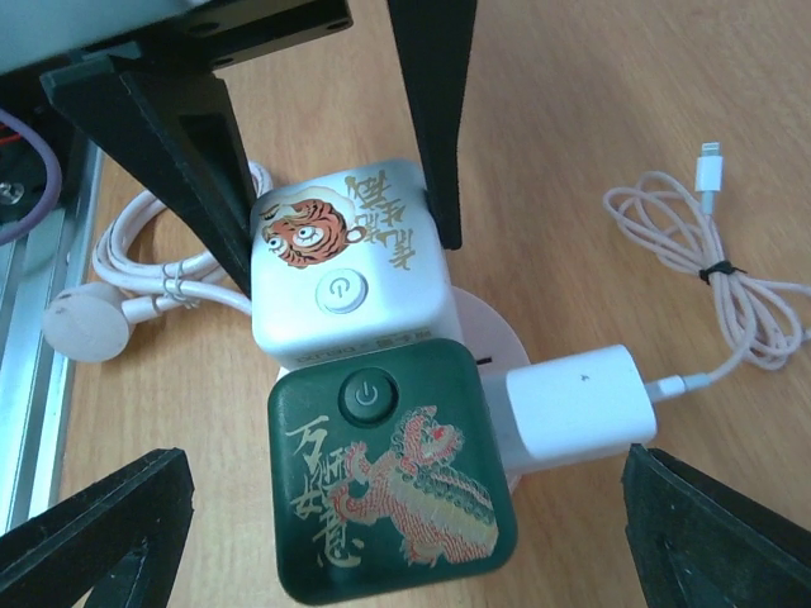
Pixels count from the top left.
Input: To keep the plug in the shot while discarding one half, right or left, which half goes?
Output: Left
Input: If the white cube at (349, 272) were pushed straight away from the plug, which way would it move from the camera's view, left or right?
Output: Left
